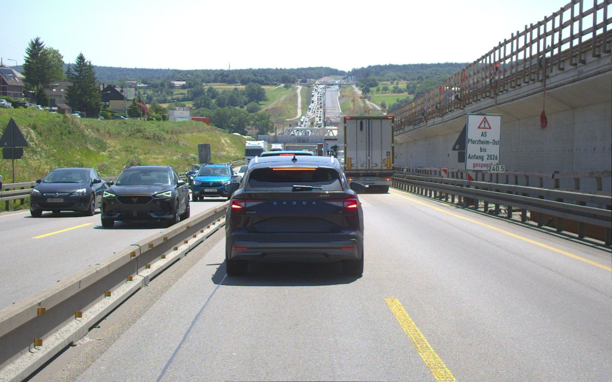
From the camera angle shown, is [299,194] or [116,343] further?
[299,194]

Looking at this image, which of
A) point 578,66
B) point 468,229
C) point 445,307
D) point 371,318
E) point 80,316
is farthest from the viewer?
point 578,66

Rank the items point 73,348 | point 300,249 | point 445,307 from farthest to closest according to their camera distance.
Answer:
point 300,249
point 445,307
point 73,348

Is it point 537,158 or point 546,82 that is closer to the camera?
point 546,82

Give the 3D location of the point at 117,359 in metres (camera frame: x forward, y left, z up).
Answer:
(8.49, 1.45, -1.34)

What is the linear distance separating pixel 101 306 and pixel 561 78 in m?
28.1

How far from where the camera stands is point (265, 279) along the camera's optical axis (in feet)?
46.0

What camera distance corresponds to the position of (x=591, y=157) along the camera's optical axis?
36.2m

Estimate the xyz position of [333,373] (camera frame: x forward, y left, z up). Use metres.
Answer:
(7.95, -0.22, -1.35)

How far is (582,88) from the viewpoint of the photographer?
111 feet

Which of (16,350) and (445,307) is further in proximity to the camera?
(445,307)

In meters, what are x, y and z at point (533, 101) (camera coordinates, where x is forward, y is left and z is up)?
(41.68, -8.76, 3.25)

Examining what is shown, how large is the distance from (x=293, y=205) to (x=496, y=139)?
25.6m

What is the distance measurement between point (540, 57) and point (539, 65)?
282 mm

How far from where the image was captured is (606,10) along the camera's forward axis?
29.9 metres

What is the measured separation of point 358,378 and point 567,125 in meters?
33.6

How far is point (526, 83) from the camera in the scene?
41.5 meters

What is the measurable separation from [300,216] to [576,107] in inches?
1053

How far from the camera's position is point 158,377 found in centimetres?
774

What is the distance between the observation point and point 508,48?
45.1 metres

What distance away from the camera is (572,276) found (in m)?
14.6

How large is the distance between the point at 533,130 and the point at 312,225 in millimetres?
34122

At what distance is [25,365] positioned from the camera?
7522mm
